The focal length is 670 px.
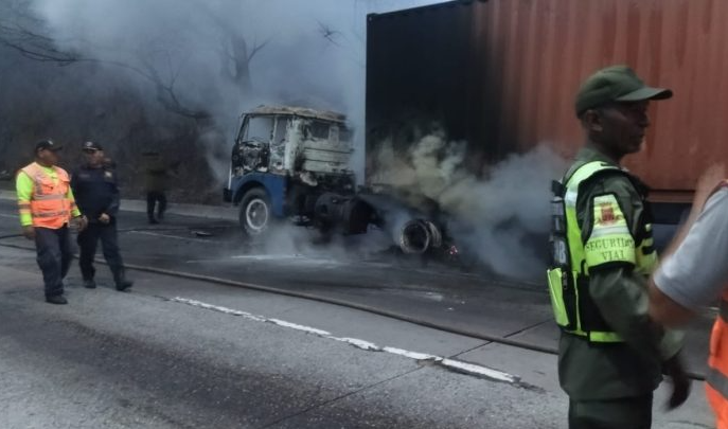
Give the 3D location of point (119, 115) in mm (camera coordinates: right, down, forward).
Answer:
(-8467, -3409, 23125)

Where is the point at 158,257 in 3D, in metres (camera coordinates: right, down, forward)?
(-2.66, 0.56, 8.66)

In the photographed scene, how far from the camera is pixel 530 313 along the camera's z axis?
5.66m

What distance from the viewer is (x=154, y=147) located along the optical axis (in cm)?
2109

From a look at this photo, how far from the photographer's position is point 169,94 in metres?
17.3

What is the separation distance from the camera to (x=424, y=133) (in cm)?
805

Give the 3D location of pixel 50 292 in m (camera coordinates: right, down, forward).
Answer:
(-2.71, 0.68, 5.77)

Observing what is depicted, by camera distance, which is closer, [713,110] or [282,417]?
[282,417]

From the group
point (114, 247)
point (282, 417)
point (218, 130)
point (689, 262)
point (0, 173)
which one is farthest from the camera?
point (0, 173)

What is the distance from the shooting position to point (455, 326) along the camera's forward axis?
199 inches

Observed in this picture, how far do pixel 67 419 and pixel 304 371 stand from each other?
134 cm

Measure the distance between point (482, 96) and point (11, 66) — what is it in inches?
850

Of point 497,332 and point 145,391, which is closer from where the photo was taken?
point 145,391

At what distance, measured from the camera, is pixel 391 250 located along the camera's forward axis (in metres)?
9.36

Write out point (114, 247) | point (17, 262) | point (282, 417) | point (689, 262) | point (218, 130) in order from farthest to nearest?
point (218, 130)
point (17, 262)
point (114, 247)
point (282, 417)
point (689, 262)

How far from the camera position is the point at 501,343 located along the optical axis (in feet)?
15.2

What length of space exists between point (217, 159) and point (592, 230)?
56.4 ft

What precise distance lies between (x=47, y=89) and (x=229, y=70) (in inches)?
568

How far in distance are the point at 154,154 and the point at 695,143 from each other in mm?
10781

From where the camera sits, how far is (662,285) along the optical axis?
1319 millimetres

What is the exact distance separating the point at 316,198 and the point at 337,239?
0.69m

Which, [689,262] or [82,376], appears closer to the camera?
[689,262]

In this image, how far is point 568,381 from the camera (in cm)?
178
